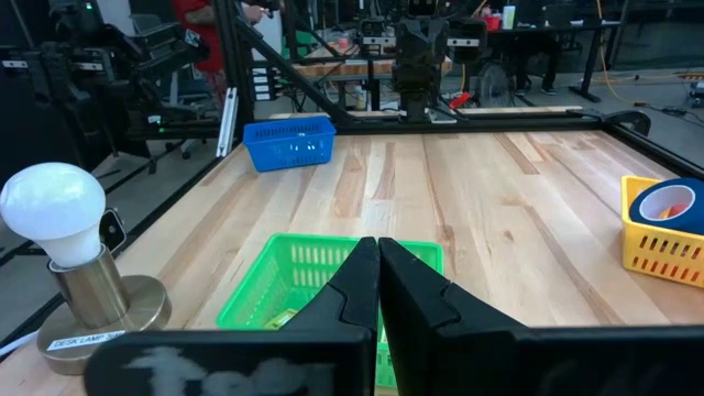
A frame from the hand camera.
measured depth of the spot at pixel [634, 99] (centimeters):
348.0
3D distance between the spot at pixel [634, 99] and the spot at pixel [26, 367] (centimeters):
455.3
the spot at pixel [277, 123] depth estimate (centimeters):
68.3
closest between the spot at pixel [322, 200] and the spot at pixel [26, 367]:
spot at pixel [26, 367]
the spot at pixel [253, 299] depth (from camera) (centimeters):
28.7
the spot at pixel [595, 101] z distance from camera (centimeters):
349.0
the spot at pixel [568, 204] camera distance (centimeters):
46.2
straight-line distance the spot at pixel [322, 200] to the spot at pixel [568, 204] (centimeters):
32.6
